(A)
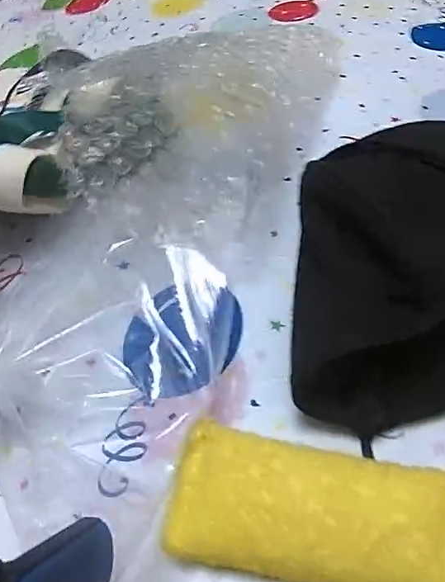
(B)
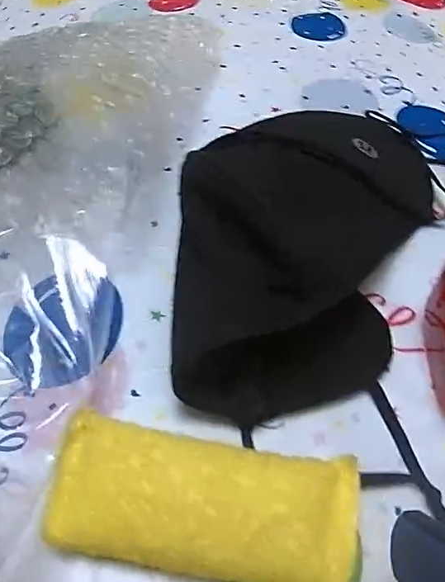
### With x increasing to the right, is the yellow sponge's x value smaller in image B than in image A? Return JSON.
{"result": "yes"}

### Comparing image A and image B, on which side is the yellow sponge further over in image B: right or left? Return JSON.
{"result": "left"}

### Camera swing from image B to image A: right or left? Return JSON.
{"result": "left"}

